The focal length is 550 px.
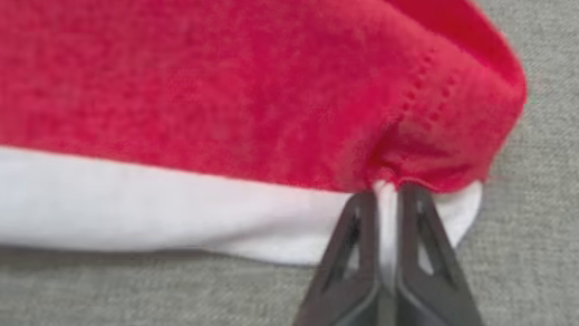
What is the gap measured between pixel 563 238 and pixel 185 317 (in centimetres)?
7.1

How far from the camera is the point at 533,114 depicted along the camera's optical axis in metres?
0.12

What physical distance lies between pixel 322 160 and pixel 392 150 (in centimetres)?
1.3

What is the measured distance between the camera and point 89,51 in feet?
0.33

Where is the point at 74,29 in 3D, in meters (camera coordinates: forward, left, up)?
(0.100, 0.036, 0.023)

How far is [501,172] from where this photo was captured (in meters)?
0.11

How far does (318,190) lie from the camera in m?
0.10

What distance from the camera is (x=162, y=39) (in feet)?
0.33

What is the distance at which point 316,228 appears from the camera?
10.2 cm

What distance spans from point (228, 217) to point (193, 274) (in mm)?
11

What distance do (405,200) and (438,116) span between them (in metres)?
0.02

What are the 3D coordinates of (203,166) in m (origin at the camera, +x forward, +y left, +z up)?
(0.104, 0.015, -0.001)

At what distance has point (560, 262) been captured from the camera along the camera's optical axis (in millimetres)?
97

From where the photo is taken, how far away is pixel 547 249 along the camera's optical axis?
9.8 centimetres

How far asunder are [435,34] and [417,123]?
0.061 ft

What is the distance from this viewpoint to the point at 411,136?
10.0 centimetres

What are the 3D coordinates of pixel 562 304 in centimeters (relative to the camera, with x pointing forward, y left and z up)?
(9.3, -4.9, -2.6)
